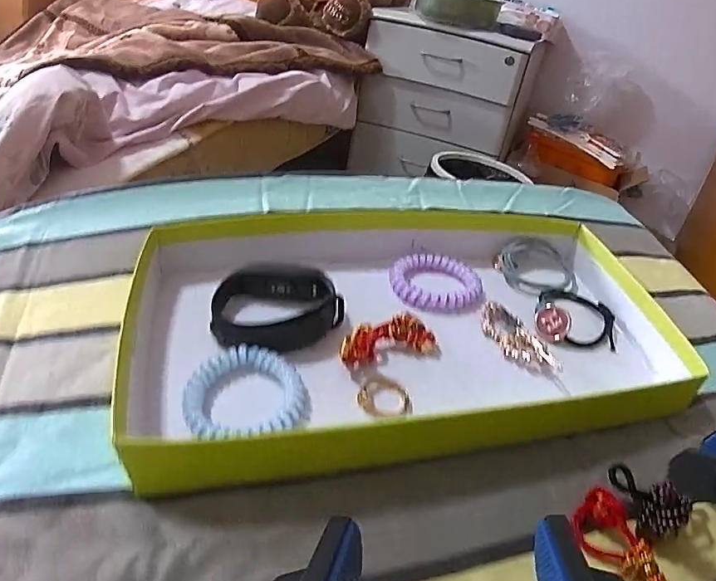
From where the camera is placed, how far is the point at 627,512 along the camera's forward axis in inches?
7.12

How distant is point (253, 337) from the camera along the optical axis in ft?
0.770

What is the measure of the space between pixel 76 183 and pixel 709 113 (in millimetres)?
1643

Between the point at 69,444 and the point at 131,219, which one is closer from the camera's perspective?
the point at 69,444

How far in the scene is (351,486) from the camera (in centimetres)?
18.8

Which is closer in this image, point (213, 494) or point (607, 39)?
point (213, 494)

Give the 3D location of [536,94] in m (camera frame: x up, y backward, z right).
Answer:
(0.630, -1.433, 0.512)

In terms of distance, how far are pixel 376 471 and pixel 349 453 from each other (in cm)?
1.9

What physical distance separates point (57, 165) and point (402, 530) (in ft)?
2.390

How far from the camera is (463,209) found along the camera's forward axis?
0.389 m

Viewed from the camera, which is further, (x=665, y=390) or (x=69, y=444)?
(x=665, y=390)

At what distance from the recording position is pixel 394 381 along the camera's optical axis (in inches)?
9.26

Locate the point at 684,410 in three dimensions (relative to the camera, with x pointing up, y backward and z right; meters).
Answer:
(-0.061, -0.234, 0.179)

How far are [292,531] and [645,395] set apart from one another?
0.172 m

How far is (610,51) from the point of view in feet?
4.344

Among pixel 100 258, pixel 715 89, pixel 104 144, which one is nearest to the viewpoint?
pixel 100 258

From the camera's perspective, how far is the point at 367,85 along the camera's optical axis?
123.7cm

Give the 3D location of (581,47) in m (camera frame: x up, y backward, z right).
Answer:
(0.794, -1.359, 0.636)

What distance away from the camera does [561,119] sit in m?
1.420

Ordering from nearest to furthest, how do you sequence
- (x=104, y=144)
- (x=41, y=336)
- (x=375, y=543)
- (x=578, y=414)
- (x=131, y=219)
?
(x=375, y=543)
(x=578, y=414)
(x=41, y=336)
(x=131, y=219)
(x=104, y=144)

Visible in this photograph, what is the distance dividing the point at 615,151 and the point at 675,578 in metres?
1.490

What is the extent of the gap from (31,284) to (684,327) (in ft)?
1.442

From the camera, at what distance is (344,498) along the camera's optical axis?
184mm
